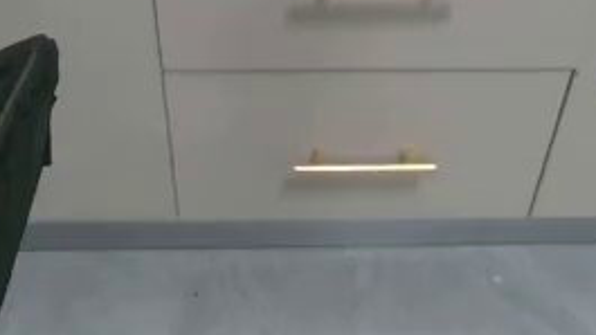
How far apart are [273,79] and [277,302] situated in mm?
282

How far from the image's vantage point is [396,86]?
2.597ft

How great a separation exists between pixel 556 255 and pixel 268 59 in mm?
477

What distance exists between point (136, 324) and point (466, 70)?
47.1 centimetres

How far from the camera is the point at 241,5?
70.0 centimetres

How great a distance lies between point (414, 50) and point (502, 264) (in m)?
0.34

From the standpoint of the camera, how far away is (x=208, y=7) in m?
0.70

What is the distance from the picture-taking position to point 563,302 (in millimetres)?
924

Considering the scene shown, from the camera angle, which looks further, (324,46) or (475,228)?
(475,228)

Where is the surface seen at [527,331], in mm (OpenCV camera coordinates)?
(265, 188, 891)

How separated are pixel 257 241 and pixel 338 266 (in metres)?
0.11

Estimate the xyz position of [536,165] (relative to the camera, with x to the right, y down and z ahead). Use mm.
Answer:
(286, -5, 903)

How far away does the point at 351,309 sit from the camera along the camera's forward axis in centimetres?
90.1

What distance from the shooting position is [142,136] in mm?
808

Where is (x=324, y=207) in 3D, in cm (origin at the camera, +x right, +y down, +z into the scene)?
(3.2, 4.8, 92.7)

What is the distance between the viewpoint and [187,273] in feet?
3.03

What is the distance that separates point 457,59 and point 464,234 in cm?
30.0

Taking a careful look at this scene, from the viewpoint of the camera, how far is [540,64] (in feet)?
2.58

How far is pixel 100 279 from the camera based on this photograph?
91.3 cm
